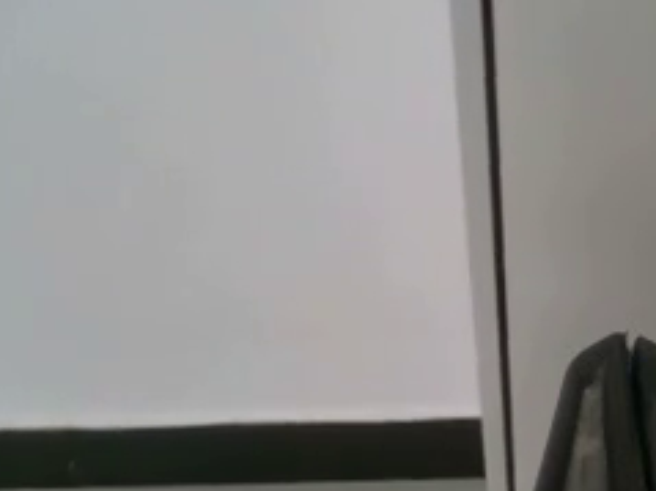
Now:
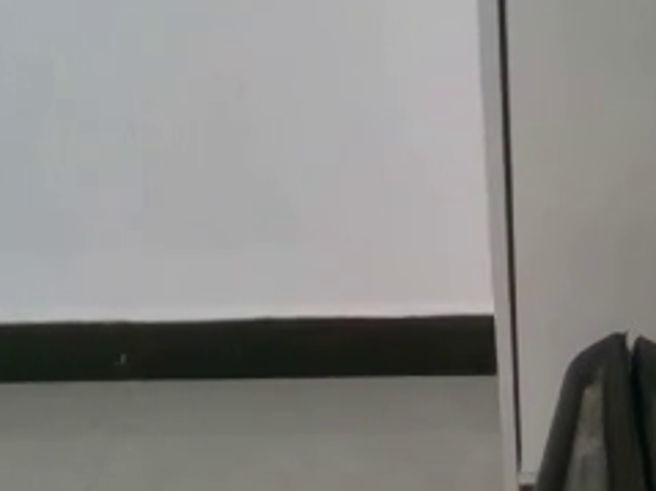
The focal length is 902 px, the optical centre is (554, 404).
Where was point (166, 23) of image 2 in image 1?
[95, 110]
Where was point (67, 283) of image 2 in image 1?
[0, 390]
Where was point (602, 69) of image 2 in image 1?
[616, 242]
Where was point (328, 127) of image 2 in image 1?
[291, 223]
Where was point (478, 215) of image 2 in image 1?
[469, 316]
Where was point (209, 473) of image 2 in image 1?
out of view
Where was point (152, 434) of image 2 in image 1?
out of view
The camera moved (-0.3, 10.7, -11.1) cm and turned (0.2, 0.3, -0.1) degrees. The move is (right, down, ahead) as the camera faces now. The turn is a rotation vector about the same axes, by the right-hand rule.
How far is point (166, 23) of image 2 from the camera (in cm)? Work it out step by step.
Same point in image 1: (95, 110)
Lens distortion: small
Corrected for the turn = (95, 110) rotated by (-0.2, -0.3, 0.1) degrees = (90, 112)
Parallax in y = 112 − 23 = 89 px
Pixels from centre = 112 − 404 = -292 px
Depth = (focal length × move down − pixels from centre × move ahead) / parallax = (902 × 10.7 − (-292) × (-11.1)) / 89 = (9651.4 − 3241.2) / 89 = 6410.2 / 89 = 72.0 cm
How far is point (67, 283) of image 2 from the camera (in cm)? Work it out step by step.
Same point in image 1: (0, 390)
Lens distortion: small
Corrected for the turn = (0, 390) rotated by (-0.2, -0.3, 0.1) degrees = (-6, 392)
Parallax in y = 392 − 283 = 109 px
Pixels from centre = 392 − 404 = -12 px
Depth = (focal length × move down − pixels from centre × move ahead) / parallax = (902 × 10.7 − (-12) × (-11.1)) / 109 = (9651.4 − 133.2) / 109 = 9518.2 / 109 = 87.3 cm
